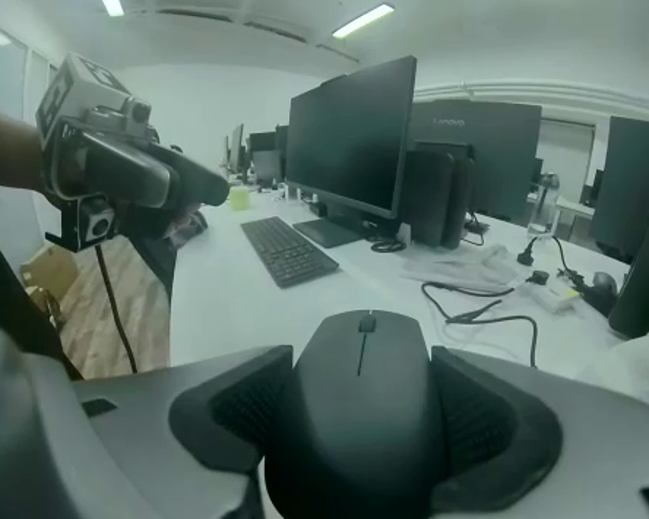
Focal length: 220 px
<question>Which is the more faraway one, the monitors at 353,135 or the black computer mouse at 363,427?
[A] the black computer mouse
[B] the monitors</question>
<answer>[B]</answer>
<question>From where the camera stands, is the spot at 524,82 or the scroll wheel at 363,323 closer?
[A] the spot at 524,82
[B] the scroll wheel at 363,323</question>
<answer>[B]</answer>
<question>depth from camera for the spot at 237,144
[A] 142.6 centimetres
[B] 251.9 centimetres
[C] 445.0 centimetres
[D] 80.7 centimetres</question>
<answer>[A]</answer>
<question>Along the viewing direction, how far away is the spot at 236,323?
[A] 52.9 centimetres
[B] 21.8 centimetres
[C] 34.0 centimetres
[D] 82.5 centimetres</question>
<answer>[C]</answer>
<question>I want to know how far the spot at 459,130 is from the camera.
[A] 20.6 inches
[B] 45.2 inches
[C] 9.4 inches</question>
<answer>[A]</answer>
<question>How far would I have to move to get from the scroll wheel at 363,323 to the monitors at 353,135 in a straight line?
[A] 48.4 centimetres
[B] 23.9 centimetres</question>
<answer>[A]</answer>
